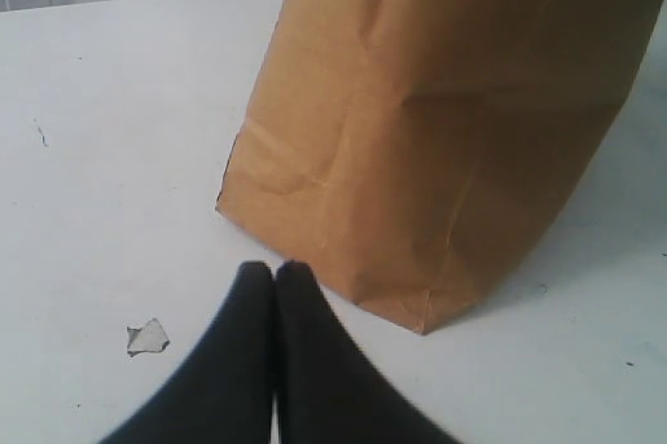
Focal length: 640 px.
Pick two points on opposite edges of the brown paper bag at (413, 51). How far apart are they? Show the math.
Actual span ≈ 17.7 cm
Edges: (282, 9), (614, 115)
Span in pixels = sqrt((614 - 282)^2 + (115 - 9)^2) = 349 px
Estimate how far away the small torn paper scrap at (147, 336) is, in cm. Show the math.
Actual span ≈ 1.9 cm
Edges: (128, 339), (166, 334)
Span in pixels = sqrt((166 - 128)^2 + (339 - 334)^2) = 38 px
Depth = focal length * actual span / span in pixels = 640 * 1.9 / 38 = 32.0 cm
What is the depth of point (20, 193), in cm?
40.9
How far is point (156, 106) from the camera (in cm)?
51.5
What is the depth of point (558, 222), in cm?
41.4
